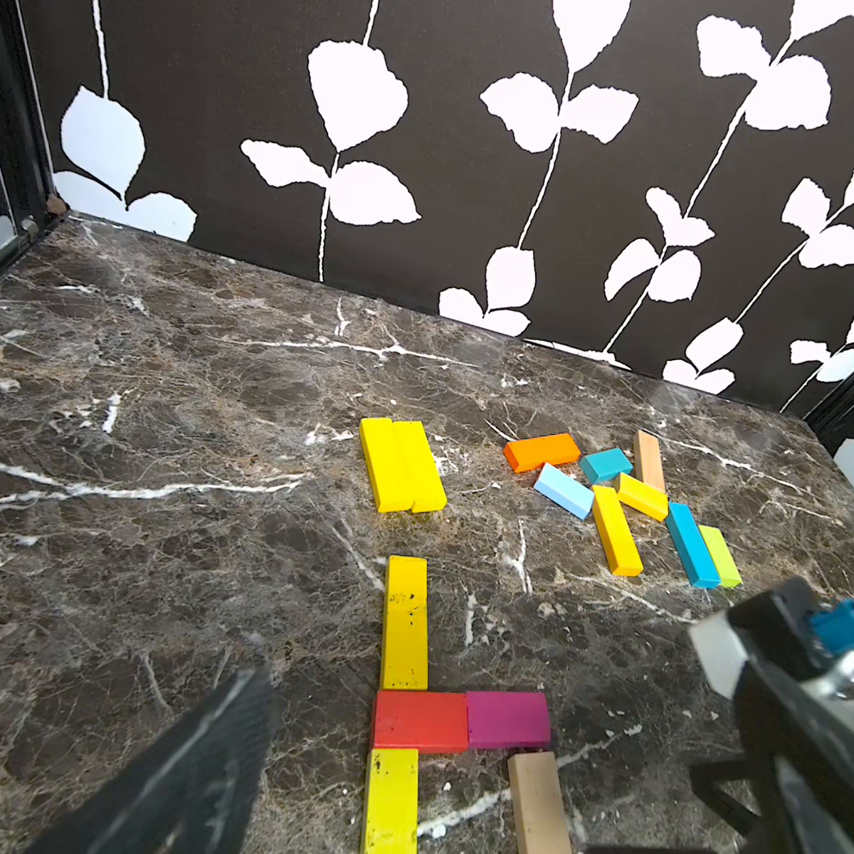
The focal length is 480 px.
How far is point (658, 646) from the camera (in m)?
0.427
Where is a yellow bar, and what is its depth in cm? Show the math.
Pixel: (620, 546)
Endpoints: (600, 486), (629, 576)
Size in pixels = √((629 - 600)² + (576 - 486)²) = 95 px
True size ≈ 9.3 cm
Depth = focal length · true size / size in pixels = 480 · 9.3 / 95 = 47.0 cm
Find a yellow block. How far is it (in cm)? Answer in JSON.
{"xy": [406, 573], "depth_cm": 36.4}
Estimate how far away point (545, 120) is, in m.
0.545
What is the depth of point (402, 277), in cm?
64.4
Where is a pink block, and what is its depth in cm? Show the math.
Pixel: (506, 716)
Endpoints: (467, 720), (549, 720)
Size in pixels = 549 - 467 = 82 px
True size ≈ 5.8 cm
Depth = focal length · true size / size in pixels = 480 · 5.8 / 82 = 34.0 cm
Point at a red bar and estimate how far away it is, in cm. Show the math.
Pixel: (420, 719)
Endpoints: (374, 720), (467, 723)
Size in pixels = √((467 - 374)² + (723 - 720)²) = 93 px
True size ≈ 5.9 cm
Depth = focal length · true size / size in pixels = 480 · 5.9 / 93 = 30.5 cm
